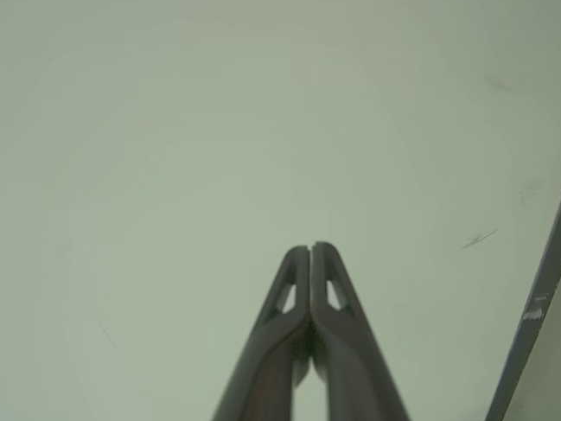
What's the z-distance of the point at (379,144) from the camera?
596 millimetres
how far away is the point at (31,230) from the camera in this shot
596 millimetres
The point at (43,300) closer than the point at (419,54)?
No
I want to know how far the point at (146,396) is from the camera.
746 millimetres
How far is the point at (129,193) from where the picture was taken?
583 millimetres
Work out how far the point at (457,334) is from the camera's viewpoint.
825 millimetres
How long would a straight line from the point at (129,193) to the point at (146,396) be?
390 millimetres
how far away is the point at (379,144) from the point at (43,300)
548 millimetres
